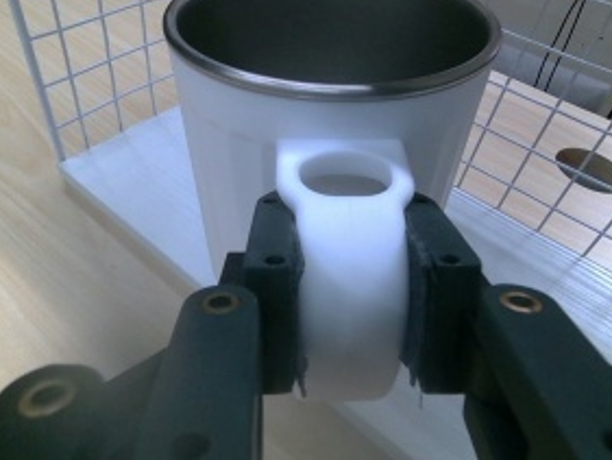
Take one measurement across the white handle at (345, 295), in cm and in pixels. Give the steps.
Real size ≈ 4.9 cm
Endpoints: (345, 140), (345, 397)
Size in the image = 397 - 140 = 257 px
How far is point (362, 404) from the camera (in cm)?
18.7
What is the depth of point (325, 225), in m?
0.081
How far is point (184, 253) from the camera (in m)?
0.230
